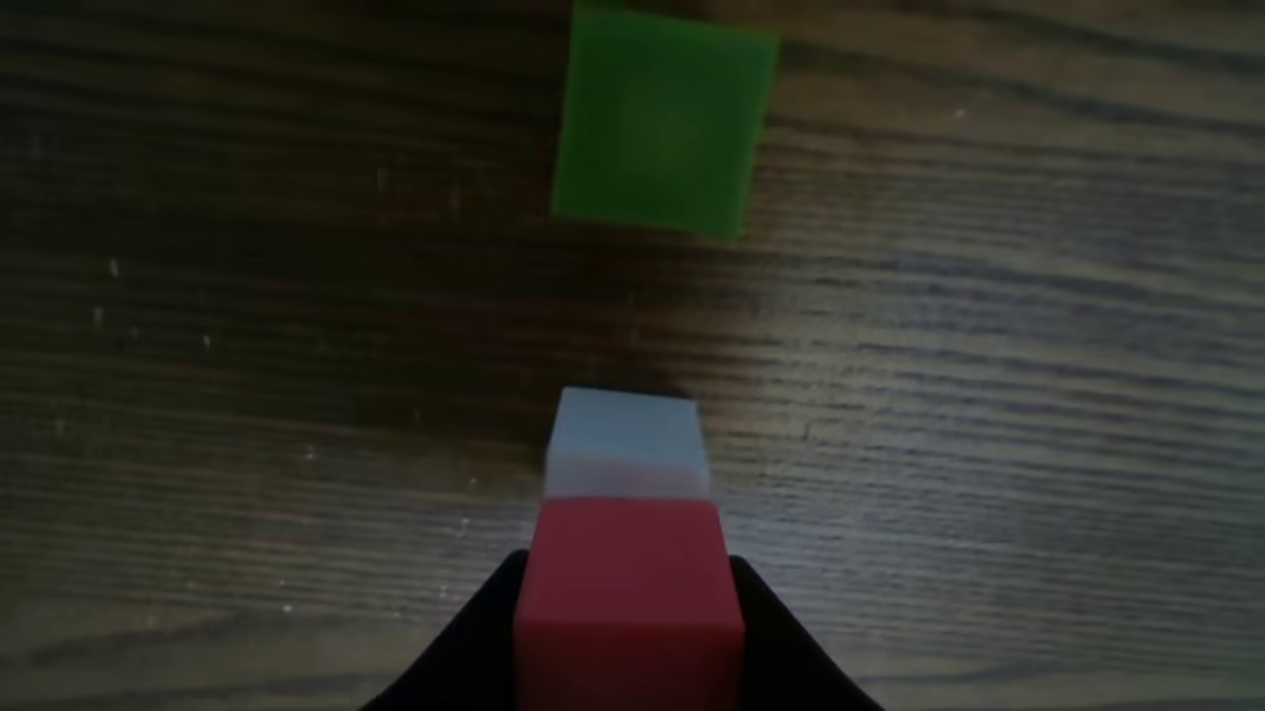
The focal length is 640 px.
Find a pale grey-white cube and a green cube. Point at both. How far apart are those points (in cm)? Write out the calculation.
Pale grey-white cube: at (631, 439), depth ~ 10.7 cm
Green cube: at (663, 119), depth ~ 8.3 cm
Gap across the image ~ 4.5 cm
Depth gap = 10.7 - 8.3 = 2.4 cm
Straight-line distance = sqrt(gap across the image**2 + depth gap**2) = sqrt(4.5**2 + 2.4**2) = 5.1 cm
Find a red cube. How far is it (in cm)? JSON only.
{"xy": [631, 585], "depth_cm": 7.9}
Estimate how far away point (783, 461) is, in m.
0.129
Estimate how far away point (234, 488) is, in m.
0.133
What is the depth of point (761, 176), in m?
0.110
